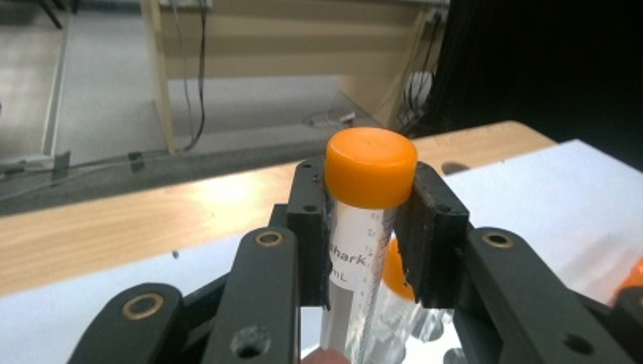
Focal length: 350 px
Prompt: Estimate, in the real 3D scene, the distance from point (423, 57) to the orange cap located at (368, 160). No need to be exact. Write numbers in words.
Response: One hundred eighty-seven centimetres.

Prompt: What is the true 3D distance from point (49, 225) to point (171, 147)? No need to be exact. Write numbers in words.
Response: One hundred thirty-one centimetres.

Prompt: Camera-to-orange cap located at (368, 160) range? No need to be exact. Write numbers in words.
Response: Eight centimetres.

Prompt: Which sits closer to the camera, point (49, 225) or point (372, 214), in this frame?
Response: Point (372, 214).

Prompt: So how far away from us is point (461, 287) in this picture? No need to be exact. Write numbers in words.
Response: Eight centimetres.

Prompt: depth from camera for point (624, 49)
No need to be exact. Write numbers in words.
Response: Ninety-five centimetres.

Prompt: I'd like to know the distance between point (372, 214) and point (461, 287). No need to be exact. Write numbers in words.
Response: Three centimetres.

Prompt: Depth comparison between point (423, 57) and point (214, 197): which is farther?
Response: Point (423, 57).

